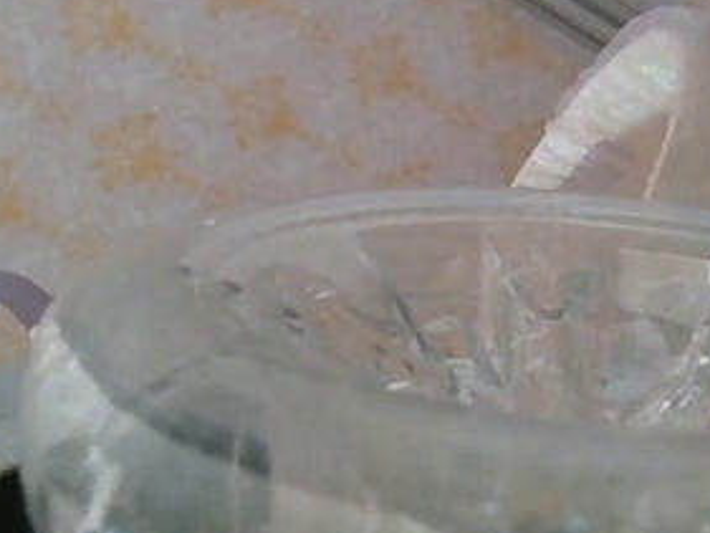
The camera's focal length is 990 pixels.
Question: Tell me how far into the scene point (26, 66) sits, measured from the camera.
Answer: 67.5 centimeters.

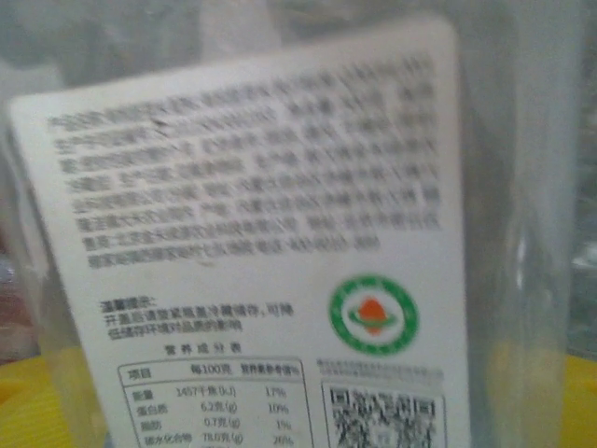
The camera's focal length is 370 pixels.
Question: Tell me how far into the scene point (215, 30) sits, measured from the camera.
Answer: 9.5 centimeters.

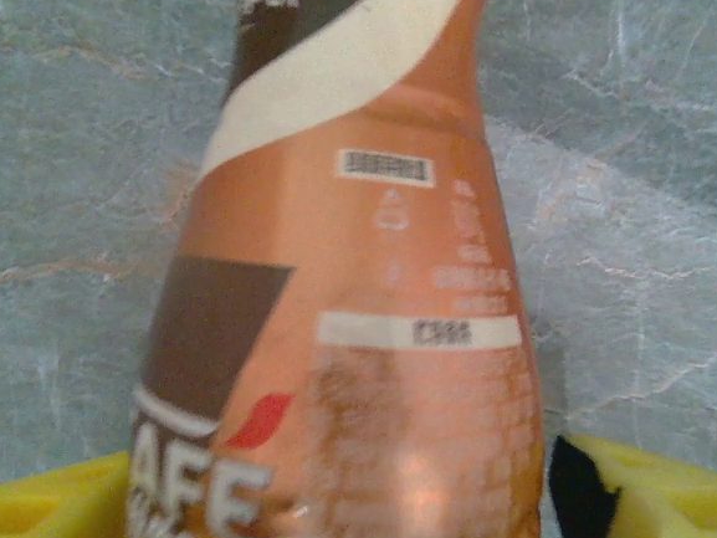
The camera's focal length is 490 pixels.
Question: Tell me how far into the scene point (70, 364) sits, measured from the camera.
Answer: 10.2 centimeters.

